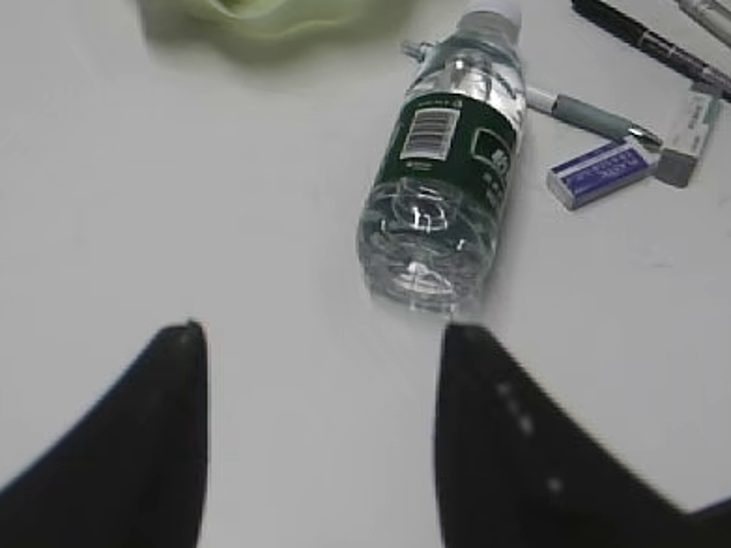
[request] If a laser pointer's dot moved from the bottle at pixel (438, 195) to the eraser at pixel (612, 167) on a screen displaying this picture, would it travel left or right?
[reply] right
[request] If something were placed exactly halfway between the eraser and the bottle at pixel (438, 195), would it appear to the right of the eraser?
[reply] no
